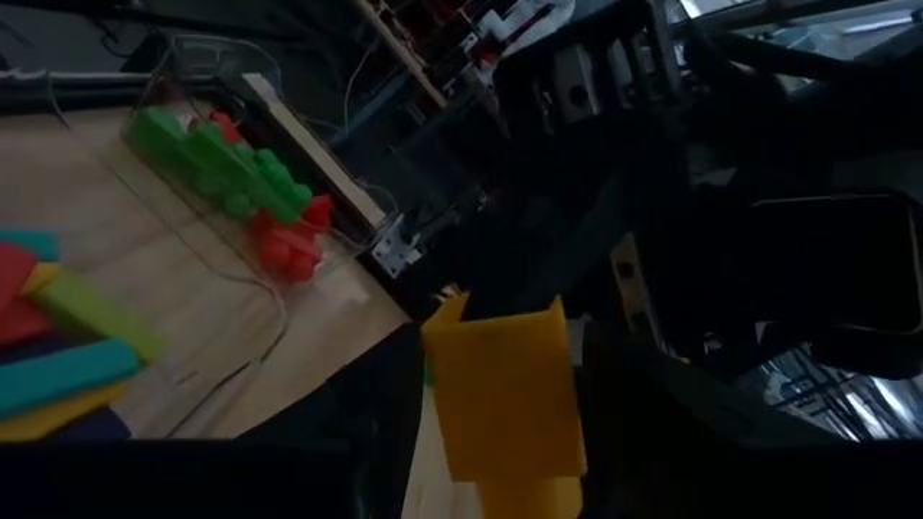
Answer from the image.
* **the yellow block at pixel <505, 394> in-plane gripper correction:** 1 mm to the left, then 5 mm down.
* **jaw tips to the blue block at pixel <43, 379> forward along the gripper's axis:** 112 mm.
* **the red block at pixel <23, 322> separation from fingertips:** 305 mm.
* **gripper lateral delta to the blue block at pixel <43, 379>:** 234 mm to the left.
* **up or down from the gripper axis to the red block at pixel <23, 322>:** Down.
